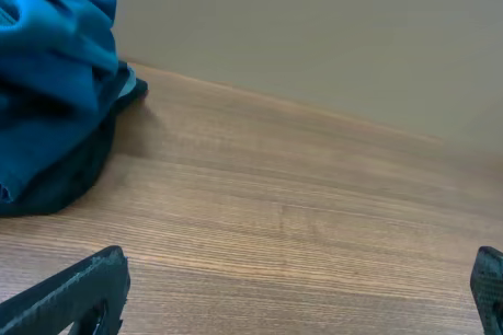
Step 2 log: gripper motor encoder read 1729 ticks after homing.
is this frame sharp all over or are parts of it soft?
It's a bit soft in places, though the lines on the surface are still readable.

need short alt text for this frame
Blue fabric on a wood-grain surface, seen between gripper fingers

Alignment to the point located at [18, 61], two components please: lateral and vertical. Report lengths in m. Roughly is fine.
left by 0.20, then up by 0.01

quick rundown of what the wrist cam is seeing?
A brown wood-grain surface fills most of the view, with a plain greyish wall or panel behind it. A bunched blue and dark fabric item sits at the upper left. Dark gripper fingers poke in at the lower left and right edges.

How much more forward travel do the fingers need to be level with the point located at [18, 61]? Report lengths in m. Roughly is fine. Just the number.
0.17

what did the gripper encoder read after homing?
It read 1729 ticks after homing.

